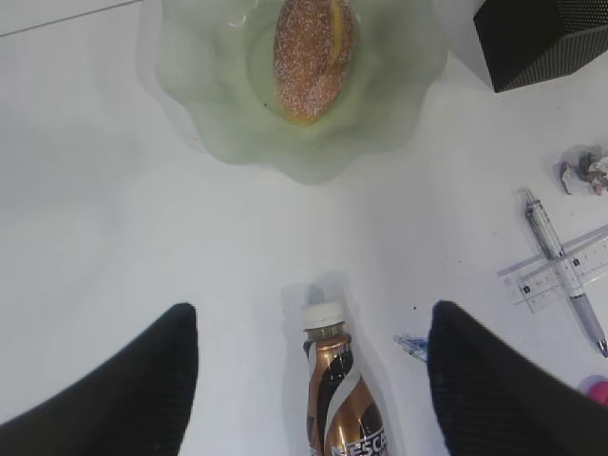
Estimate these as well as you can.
For the fingers to line up with the bottle, the hand should shift 1.0 inches to the right.
To point right at the bread, I need to shift 0.2 inches to the right and 2.9 inches up.
The approach depth from the fingertips to the bottle is about 6.0 inches.
Along the gripper's pointing direction, the bread lies ahead of the fingertips by 10.6 inches.
